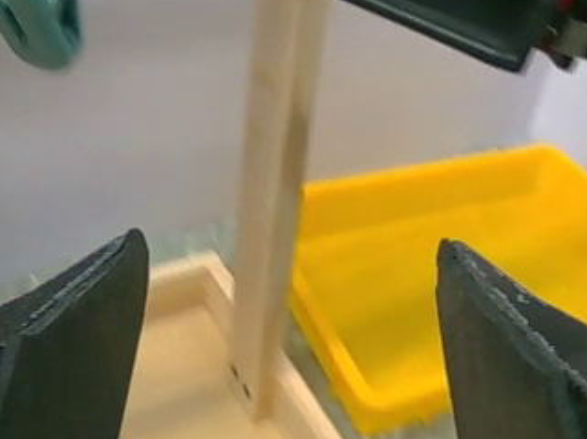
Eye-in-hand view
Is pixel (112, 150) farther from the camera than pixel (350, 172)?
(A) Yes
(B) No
(B) No
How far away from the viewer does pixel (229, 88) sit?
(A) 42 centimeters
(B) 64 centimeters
(B) 64 centimeters
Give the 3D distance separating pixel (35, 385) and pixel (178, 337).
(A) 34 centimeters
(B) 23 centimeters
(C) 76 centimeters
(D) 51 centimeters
(D) 51 centimeters
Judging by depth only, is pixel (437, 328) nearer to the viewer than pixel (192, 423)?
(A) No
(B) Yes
(A) No
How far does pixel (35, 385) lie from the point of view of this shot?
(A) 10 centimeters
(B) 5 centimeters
(A) 10 centimeters
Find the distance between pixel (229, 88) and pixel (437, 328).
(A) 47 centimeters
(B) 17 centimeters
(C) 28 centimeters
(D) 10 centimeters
(C) 28 centimeters
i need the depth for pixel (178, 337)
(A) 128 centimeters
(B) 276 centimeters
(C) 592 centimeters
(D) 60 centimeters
(D) 60 centimeters
